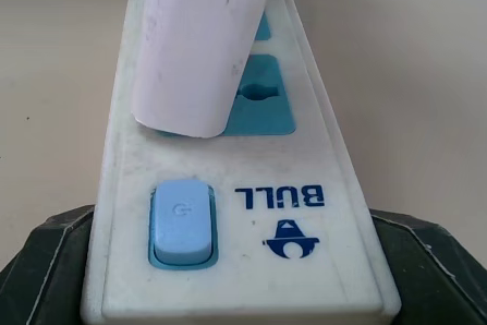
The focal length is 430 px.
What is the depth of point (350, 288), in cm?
7.3
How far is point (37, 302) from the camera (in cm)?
6.1
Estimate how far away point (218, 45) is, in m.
0.08
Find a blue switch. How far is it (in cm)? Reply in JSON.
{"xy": [179, 223], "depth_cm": 7.8}
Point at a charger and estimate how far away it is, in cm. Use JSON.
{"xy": [204, 26], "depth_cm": 7.9}
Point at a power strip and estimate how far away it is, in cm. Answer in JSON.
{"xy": [230, 169], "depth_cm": 9.0}
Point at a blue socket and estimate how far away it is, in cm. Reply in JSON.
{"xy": [264, 109], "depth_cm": 10.3}
